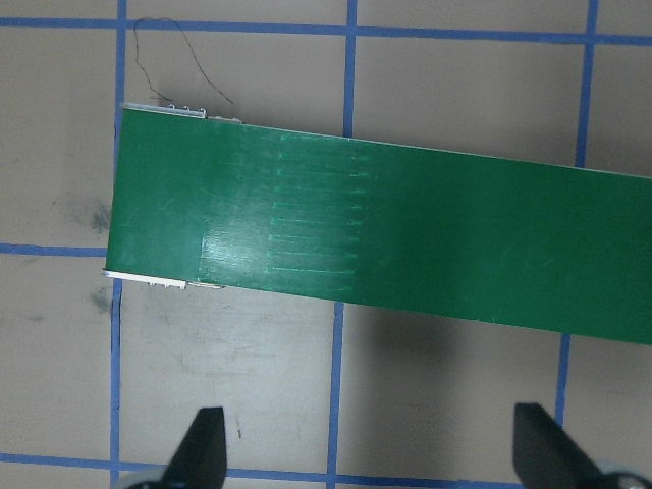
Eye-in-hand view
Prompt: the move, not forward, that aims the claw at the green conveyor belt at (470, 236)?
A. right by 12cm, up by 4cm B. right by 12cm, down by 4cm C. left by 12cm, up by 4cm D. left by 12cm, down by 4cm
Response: A

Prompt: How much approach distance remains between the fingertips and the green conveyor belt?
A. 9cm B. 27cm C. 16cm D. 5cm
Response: B

